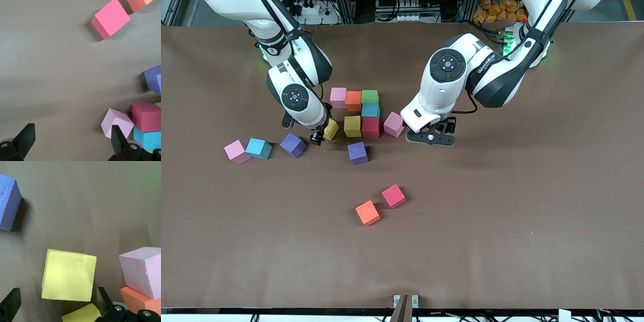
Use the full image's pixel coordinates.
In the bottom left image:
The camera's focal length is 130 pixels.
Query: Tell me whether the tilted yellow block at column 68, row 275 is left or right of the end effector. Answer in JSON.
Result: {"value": "right"}
